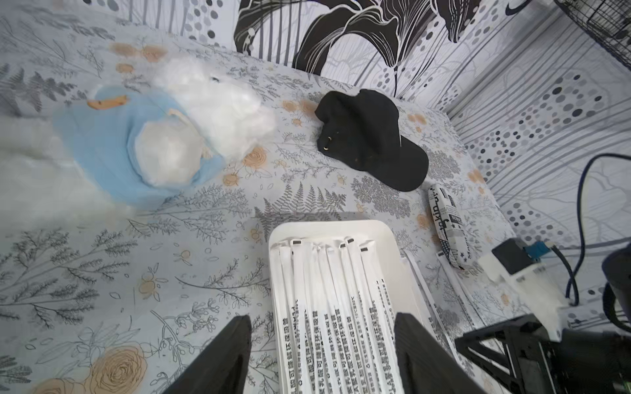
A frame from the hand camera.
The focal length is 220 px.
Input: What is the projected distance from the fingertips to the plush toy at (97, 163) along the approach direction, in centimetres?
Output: 10.9 cm
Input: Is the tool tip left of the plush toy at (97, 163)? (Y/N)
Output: N
